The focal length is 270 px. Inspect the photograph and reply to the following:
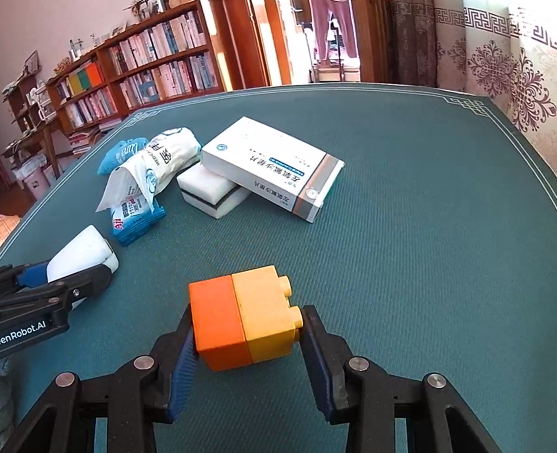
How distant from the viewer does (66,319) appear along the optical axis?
110mm

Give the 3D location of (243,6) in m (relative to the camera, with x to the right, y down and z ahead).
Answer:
(-0.146, -1.173, 1.093)

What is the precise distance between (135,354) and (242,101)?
0.42m

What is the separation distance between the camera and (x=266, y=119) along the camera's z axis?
35.6 cm

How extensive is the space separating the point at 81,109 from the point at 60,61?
0.54 meters

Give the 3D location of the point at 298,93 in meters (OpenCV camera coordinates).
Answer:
(0.038, -0.224, 0.423)

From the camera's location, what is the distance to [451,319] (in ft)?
0.43

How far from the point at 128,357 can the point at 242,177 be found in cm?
15.1

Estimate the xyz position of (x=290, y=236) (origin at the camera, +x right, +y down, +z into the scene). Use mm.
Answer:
(9, 7, 196)

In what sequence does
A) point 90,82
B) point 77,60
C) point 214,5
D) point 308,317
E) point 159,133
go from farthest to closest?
point 90,82
point 77,60
point 214,5
point 159,133
point 308,317

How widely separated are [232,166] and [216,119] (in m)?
0.24

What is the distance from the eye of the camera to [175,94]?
1384mm

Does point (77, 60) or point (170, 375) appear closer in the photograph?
point (170, 375)

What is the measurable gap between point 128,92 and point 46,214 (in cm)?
153.5

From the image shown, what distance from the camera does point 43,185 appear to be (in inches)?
84.65

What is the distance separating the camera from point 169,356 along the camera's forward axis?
74 millimetres

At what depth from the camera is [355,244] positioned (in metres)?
0.18

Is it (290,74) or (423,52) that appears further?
(290,74)

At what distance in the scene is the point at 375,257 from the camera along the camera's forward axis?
0.17 metres

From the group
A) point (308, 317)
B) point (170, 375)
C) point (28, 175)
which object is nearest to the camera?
point (170, 375)

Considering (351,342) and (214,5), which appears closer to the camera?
(351,342)

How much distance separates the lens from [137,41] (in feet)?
3.85

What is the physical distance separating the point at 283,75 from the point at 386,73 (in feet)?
5.65
